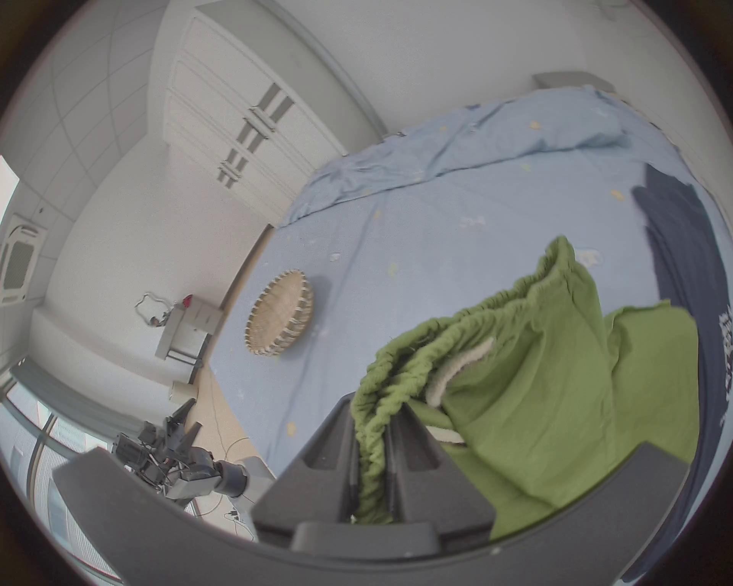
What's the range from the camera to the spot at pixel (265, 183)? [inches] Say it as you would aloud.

Sixty-two inches.

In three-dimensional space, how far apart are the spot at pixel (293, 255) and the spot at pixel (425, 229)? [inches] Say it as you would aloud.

Twenty-three inches.

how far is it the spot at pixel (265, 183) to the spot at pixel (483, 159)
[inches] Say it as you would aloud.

Seventy-two inches.

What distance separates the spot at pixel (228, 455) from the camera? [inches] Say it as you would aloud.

Fifty inches.

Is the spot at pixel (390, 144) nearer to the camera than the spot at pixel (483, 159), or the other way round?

The spot at pixel (483, 159).

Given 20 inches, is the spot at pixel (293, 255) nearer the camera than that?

Nope.

